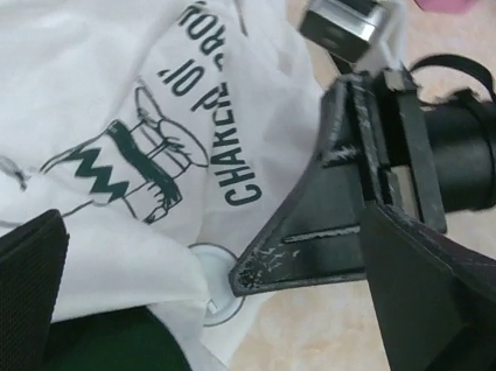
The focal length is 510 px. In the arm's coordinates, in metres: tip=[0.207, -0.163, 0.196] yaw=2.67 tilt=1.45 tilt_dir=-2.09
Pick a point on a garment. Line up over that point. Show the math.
Garment: at (99, 96)
Going straight down, the gripper lands at: (109, 323)
Gap right in the image ≈ -0.019 m
Gap up in the image ≈ 0.172 m
Image right, in the arm's axes = (cos(yaw), sin(yaw)) = (cos(2.67), sin(2.67)) = (-0.891, 0.454)
Image up, in the arm's axes = (-sin(yaw), cos(yaw)) = (-0.454, -0.891)
Move = gap right × image right + gap up × image up = -0.019 × (-0.891, 0.454) + 0.172 × (-0.454, -0.891) = (-0.061, -0.162) m
Target = tip + move = (0.207, -0.163) + (-0.061, -0.162) = (0.146, -0.325) m
Distance to move = √((-0.061)² + (-0.162)²) = 0.173 m
Already lined up (within 0.02 m)? 0.173 ≥ 0.02, so no
